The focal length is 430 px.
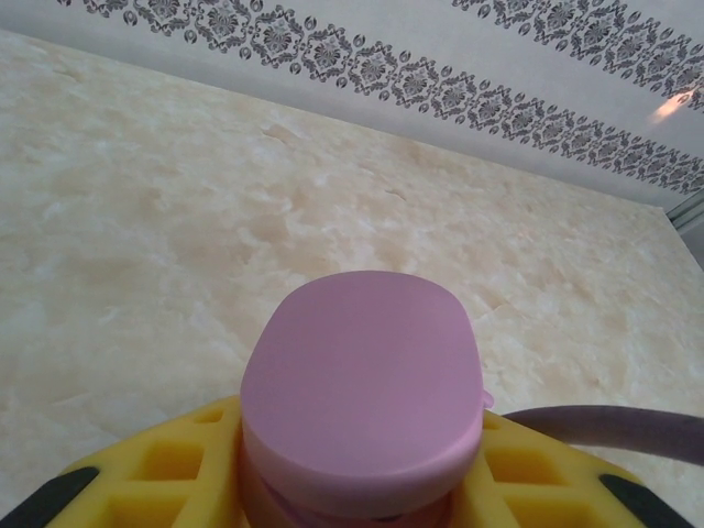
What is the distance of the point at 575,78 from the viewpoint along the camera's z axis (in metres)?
0.568

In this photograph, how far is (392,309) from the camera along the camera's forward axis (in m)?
0.082

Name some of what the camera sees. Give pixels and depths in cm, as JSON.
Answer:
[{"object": "charging case", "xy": [363, 363], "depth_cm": 7.1}]

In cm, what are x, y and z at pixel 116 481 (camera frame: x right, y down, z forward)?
(-3.2, 3.0, 6.1)

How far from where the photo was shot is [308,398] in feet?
0.213

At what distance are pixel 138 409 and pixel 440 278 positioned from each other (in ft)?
1.037

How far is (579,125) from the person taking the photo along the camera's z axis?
2.082 ft

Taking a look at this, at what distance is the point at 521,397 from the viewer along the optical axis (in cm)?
42.6

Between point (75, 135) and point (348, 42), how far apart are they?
30.5cm

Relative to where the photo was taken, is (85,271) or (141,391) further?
(85,271)

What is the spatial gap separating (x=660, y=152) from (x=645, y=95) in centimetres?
14.3

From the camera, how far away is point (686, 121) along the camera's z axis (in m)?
0.650

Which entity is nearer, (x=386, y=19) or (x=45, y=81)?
(x=45, y=81)

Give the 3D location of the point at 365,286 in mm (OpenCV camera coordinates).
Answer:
(4, 4, 89)

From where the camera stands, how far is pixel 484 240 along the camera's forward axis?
54.1 cm

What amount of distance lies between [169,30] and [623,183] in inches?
29.28

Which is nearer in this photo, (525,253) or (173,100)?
(173,100)

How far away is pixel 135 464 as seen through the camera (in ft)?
0.212
